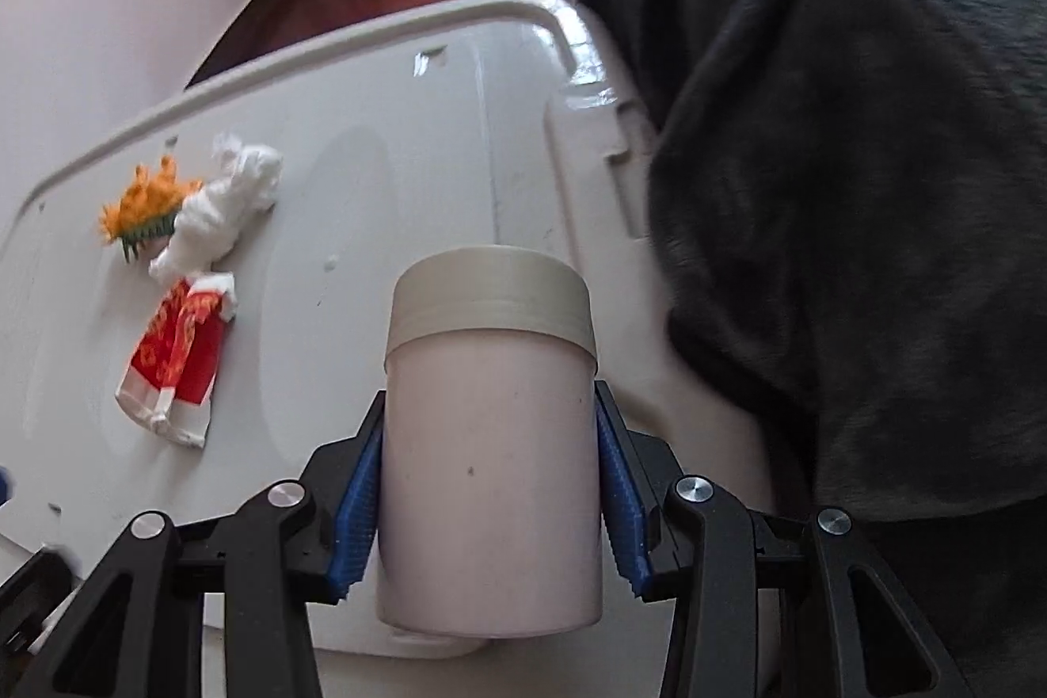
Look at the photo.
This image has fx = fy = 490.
The crumpled white tissue — depth? (in millimetres) A rough figure will do.
221
Find a white plastic lid. Give the pixel, then the depth in millimetres.
column 370, row 177, 245 mm
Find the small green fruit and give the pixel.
No small green fruit in this image
